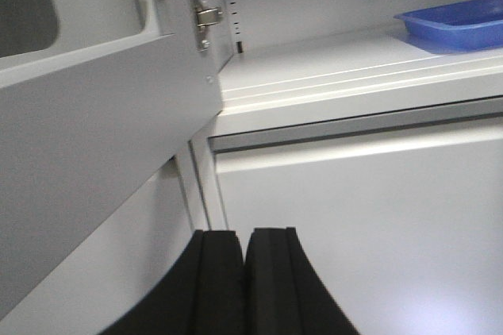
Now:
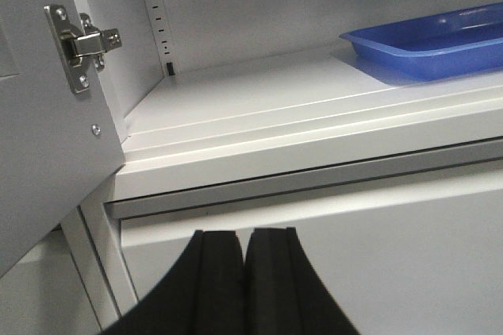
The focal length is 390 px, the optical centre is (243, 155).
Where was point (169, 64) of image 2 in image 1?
[239, 43]
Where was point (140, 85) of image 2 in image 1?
[219, 58]
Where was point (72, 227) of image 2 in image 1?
[182, 157]
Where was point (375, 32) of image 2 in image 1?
[427, 13]
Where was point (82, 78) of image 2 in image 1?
[203, 41]
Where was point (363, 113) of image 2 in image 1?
[411, 72]
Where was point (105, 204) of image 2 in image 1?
[208, 138]
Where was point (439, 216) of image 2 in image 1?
[470, 157]
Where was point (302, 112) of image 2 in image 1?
[360, 74]
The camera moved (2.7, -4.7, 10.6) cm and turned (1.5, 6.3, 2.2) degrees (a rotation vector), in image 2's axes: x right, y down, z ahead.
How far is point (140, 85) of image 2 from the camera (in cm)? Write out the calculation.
Same point in image 1: (219, 58)
Lens distortion: small
Without the rotation = (219, 58) rotated by (-1.5, -6.3, -2.2) degrees = (172, 69)
Disparity in x = 172 - 140 = 32 px
Pixels from centre = 172 - 243 = -71 px
Depth = (focal length * move right - pixels from centre * move ahead) / disparity = (390 * 2.7 - (-71) * 10.6) / 32 = (1053 - (-752.6)) / 32 = 1805.6 / 32 = 56.4 cm
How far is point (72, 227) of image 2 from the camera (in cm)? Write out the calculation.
Same point in image 1: (182, 157)
Lens distortion: small
Without the rotation = (182, 157) rotated by (-1.5, -6.3, -2.2) degrees = (137, 171)
Disparity in x = 137 - 72 = 65 px
Pixels from centre = 137 - 243 = -106 px
Depth = (focal length * move right - pixels from centre * move ahead) / disparity = (390 * 2.7 - (-106) * 10.6) / 65 = (1053 - (-1123.6)) / 65 = 2176.6 / 65 = 33.5 cm
